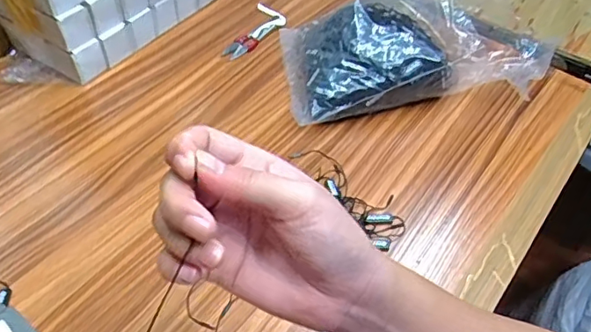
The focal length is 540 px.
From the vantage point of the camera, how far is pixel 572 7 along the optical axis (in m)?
0.777

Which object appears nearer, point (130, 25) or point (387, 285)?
point (387, 285)

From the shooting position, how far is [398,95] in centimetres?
60.5

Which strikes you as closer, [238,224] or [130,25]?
[238,224]

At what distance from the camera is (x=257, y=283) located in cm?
27.2

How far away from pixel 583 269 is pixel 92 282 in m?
1.029

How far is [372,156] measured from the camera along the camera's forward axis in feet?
1.894

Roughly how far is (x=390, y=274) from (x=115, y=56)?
0.497 meters

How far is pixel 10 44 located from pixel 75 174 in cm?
23.4

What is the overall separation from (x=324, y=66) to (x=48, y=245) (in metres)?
0.327

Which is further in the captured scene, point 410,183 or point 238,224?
point 410,183

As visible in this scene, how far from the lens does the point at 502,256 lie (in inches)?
19.65

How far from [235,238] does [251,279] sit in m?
0.022

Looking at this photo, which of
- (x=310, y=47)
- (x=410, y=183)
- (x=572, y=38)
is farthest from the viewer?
(x=572, y=38)

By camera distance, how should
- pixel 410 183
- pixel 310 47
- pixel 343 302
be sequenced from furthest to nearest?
pixel 310 47
pixel 410 183
pixel 343 302

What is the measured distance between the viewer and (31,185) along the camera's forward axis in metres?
0.548

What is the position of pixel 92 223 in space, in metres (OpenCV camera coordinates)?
(-0.187, 0.053, 0.516)

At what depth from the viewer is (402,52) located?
590 mm

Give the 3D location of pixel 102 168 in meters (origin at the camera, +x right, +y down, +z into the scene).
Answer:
(-0.194, 0.003, 0.564)

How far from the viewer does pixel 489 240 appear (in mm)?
511

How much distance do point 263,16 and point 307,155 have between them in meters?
0.259

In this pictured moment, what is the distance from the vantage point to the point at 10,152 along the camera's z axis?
0.578 m

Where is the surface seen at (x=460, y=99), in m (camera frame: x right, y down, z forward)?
(0.199, -0.079, 0.641)
